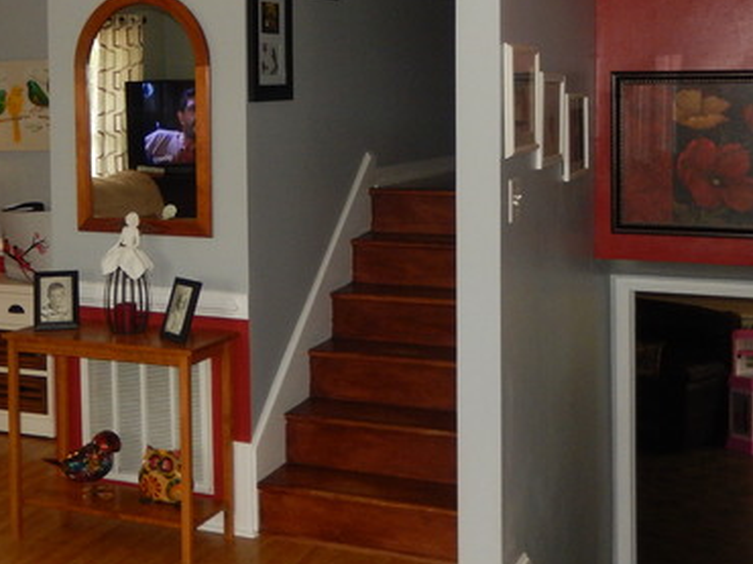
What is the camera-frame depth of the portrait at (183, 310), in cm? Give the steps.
Edges: (189, 278), (172, 341)
Physical size across the view: about 23.2 cm
Size in pixels = sqrt((189 - 172)^2 + (341 - 278)^2) = 65 px
Focal length: about 1140 px
Depth = focal length * physical size / size in pixels = 1140 * 23.2 / 65 = 406.9 cm
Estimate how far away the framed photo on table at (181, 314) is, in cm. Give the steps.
Edges: (189, 278), (172, 341)
Physical size across the view: about 23.2 cm
Size in pixels = sqrt((189 - 172)^2 + (341 - 278)^2) = 65 px
Depth = focal length * physical size / size in pixels = 1140 * 23.2 / 65 = 406.9 cm
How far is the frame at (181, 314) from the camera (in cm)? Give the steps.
Edges: (189, 278), (172, 341)
Physical size across the view: about 23.2 cm
Size in pixels = sqrt((189 - 172)^2 + (341 - 278)^2) = 65 px
Depth = focal length * physical size / size in pixels = 1140 * 23.2 / 65 = 406.9 cm
